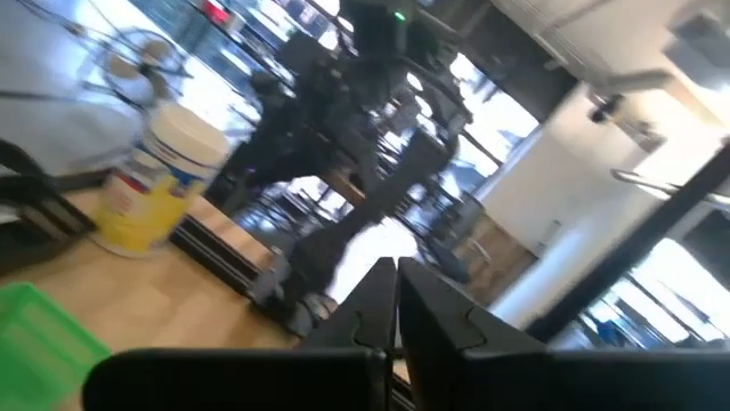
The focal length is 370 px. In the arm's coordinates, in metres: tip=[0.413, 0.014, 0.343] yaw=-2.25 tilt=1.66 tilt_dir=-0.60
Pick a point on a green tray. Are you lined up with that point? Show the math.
Green tray: at (51, 352)
Going straight down, the gripper lands: below the image
Error right in the image: about -0.138 m
Error up in the image: about 0.200 m
Image right, in the arm's axes = (cos(yaw), sin(yaw)) = (cos(-2.25), sin(-2.25)) = (-0.628, -0.778)
Image up, in the arm's axes = (-sin(yaw), cos(yaw)) = (0.778, -0.628)
Move = error right * image right + error up * image up = -0.138 * (-0.628, -0.778) + 0.200 * (0.778, -0.628) = (0.242, -0.018) m
Target = tip + move = (0.413, 0.014) + (0.242, -0.018) = (0.655, -0.004) m
Length of the move = sqrt(0.242^2 + (-0.018)^2) = 0.243 m
Lined up (within 0.02 m)? 0.243 >= 0.02, so no
